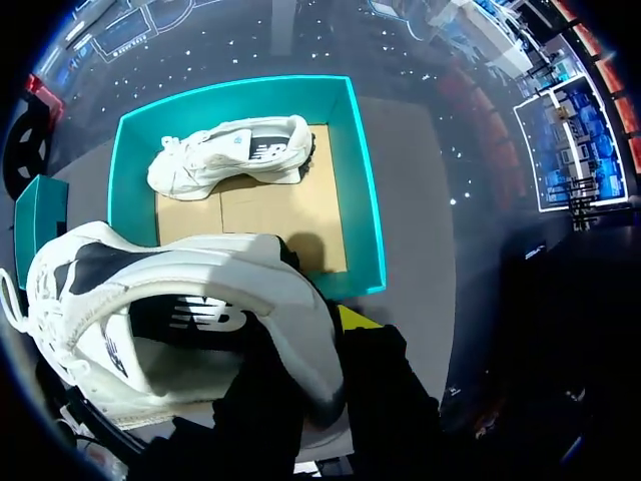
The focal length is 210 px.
Range to the surface at (272, 227)? Roughly 14.0 inches
Range to the surface at (140, 226)? Roughly 10.2 inches
Range to the surface at (376, 298)? Roughly 15.5 inches
Range to the surface at (313, 211)? Roughly 14.5 inches
Range to the surface at (448, 325)? Roughly 17.0 inches
